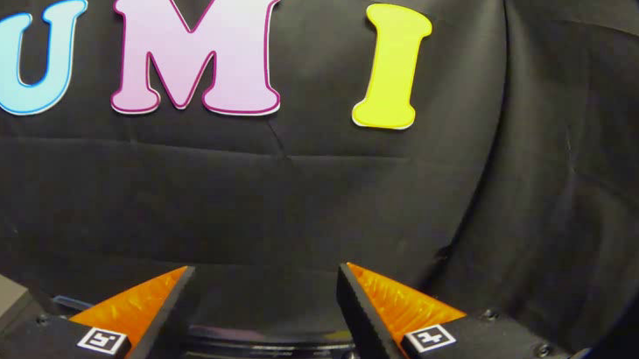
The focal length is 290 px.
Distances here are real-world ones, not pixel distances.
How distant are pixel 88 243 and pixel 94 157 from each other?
281 millimetres

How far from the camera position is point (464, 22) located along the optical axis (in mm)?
570

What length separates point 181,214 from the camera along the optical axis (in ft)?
1.916

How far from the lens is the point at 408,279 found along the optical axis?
83.5 centimetres

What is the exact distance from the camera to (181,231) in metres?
0.599

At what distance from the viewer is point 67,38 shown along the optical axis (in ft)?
1.168

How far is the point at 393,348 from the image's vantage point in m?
0.078

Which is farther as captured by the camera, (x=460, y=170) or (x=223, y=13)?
(x=460, y=170)

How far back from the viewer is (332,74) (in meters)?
0.548

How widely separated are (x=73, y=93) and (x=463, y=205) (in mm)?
1056

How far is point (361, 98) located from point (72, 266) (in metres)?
0.924

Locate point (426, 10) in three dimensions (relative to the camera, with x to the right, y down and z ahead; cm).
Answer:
(28.0, -44.7, 53.7)

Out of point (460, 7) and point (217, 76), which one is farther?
point (460, 7)

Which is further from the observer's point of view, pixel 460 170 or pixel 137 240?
pixel 460 170

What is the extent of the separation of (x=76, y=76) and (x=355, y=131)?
63.0cm

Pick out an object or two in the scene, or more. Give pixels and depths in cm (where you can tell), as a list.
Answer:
- black booth wall (245, 199): 60.5 cm
- washing machine (264, 355)

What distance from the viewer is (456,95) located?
64.0cm

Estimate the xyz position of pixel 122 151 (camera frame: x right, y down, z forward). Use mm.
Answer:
(-413, -61, 500)
